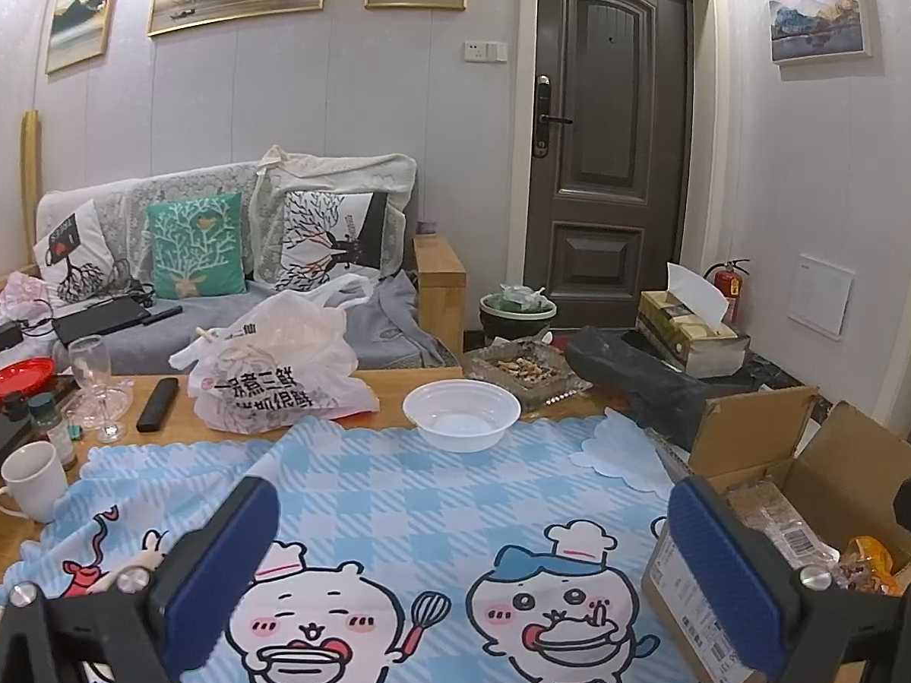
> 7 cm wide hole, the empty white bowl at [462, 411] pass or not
No
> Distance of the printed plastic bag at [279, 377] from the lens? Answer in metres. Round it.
Roughly 0.48 m from the viewpoint.
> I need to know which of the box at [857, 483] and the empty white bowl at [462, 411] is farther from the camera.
The empty white bowl is more distant.
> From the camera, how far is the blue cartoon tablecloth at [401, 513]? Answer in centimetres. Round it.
42 cm from the camera.
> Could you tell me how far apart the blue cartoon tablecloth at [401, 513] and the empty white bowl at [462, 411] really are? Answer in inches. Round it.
It's about 8 in.
